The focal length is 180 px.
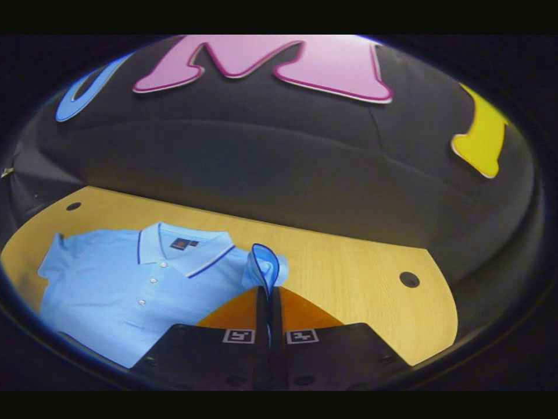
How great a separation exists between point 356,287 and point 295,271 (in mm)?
117

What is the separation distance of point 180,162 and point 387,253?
506mm

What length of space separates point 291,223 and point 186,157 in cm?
25.8

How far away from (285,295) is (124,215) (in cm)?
42.7

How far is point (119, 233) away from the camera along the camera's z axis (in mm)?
237

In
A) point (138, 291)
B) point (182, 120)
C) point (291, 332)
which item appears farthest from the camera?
point (182, 120)

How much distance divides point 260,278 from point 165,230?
24.8cm

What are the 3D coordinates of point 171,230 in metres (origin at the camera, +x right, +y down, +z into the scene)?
(-0.204, 0.042, 0.288)

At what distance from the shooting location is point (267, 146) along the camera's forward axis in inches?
9.66

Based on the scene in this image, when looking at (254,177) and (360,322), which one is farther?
(254,177)

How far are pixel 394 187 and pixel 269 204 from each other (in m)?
0.243

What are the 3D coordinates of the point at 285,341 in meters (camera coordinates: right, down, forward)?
(0.004, 0.066, 0.056)

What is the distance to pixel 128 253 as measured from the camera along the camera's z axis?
0.676 ft

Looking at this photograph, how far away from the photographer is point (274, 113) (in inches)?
7.94

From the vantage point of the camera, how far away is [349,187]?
0.918 feet

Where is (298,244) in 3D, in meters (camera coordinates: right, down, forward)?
(0.039, 0.076, 0.338)

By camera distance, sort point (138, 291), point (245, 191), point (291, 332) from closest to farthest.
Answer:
1. point (291, 332)
2. point (138, 291)
3. point (245, 191)

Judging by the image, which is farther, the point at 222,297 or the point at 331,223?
the point at 331,223

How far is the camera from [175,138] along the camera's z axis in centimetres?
23.7

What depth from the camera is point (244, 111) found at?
0.202 meters

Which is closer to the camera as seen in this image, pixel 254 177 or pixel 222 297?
pixel 222 297

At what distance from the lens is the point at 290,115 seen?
202 millimetres

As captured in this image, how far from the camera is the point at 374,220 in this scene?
0.329m
